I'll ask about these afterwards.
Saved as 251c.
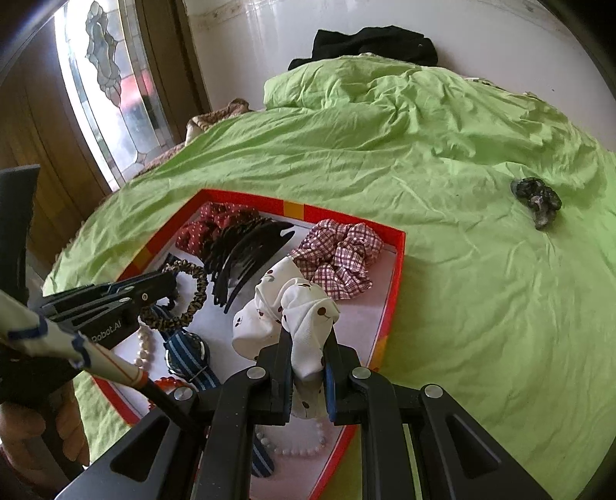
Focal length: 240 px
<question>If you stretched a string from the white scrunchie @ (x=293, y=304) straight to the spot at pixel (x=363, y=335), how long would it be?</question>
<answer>10.0 cm</answer>
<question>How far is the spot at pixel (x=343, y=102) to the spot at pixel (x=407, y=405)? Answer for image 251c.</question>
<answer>53.2 cm</answer>
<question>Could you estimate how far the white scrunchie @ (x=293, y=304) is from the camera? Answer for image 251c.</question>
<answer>10.0 cm</answer>
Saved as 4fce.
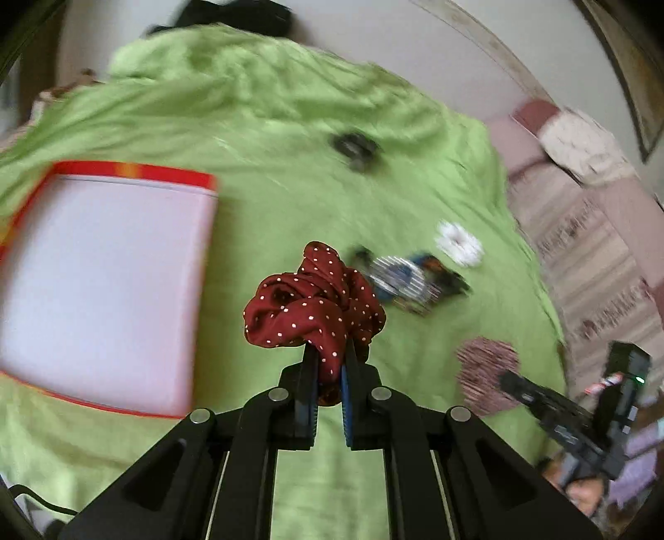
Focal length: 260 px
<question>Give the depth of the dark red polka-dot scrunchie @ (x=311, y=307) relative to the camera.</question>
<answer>10.5 cm</answer>
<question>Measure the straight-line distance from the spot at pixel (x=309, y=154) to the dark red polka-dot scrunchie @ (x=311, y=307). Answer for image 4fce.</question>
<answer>39.6 cm</answer>
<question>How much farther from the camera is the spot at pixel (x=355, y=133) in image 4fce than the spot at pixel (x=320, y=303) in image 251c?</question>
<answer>32.7 cm</answer>
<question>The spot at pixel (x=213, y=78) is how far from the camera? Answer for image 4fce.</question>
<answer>36.1 cm</answer>
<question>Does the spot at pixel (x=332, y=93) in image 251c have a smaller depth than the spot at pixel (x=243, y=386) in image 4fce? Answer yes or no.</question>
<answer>no</answer>
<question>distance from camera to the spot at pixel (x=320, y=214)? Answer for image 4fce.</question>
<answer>33.7 cm</answer>
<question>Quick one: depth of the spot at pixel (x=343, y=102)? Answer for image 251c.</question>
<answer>41.4 cm</answer>
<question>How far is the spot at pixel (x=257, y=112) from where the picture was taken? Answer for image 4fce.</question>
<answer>43.3 cm</answer>
